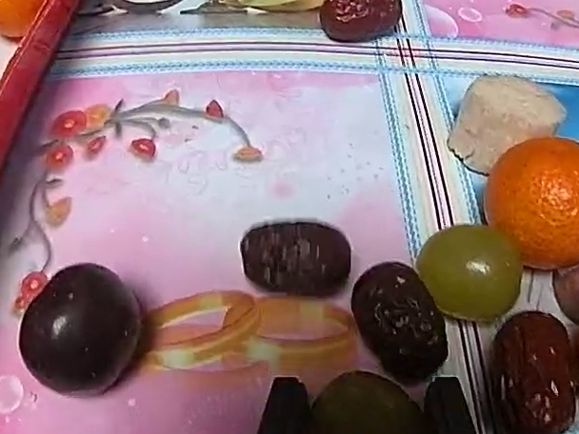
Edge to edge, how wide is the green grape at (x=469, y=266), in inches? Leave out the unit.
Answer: 1.0
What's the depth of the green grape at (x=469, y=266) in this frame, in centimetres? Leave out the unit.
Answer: 13.3
